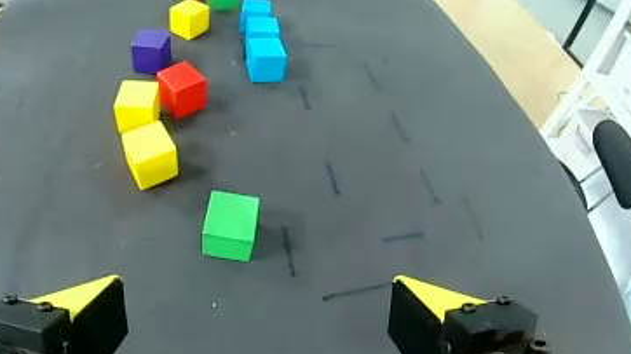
Input: Which way across the photo must the yellow cube seen at (x=149, y=147) be dragged so that it reaches the blue cube seen at (x=265, y=51)? Answer right or left.
Output: Right.
Input: The blue cube seen at (x=265, y=51) is staying where it is; to get the green cube seen at (x=230, y=213) there, must it go farther from the camera or closer to it?
Output: Farther.
Input: Looking at this image, is the green cube seen at (x=230, y=213) narrow enough for a gripper whose fingers open to 5 cm?
Output: Yes.
